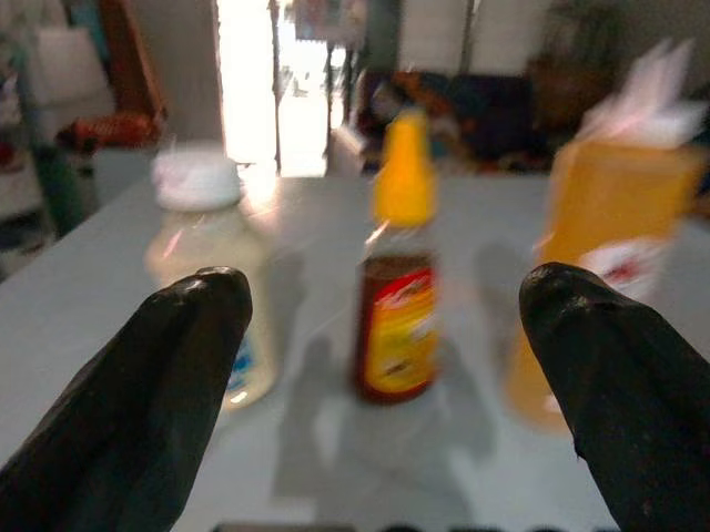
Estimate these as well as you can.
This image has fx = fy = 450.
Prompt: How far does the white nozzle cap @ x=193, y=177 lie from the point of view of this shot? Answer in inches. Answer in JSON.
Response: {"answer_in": 7.9}

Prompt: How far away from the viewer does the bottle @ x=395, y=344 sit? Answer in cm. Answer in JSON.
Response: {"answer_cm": 24.6}

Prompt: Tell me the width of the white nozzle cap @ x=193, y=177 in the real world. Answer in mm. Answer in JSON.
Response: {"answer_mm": 38}

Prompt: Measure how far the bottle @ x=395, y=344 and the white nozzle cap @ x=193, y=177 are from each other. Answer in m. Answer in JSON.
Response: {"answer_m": 0.133}

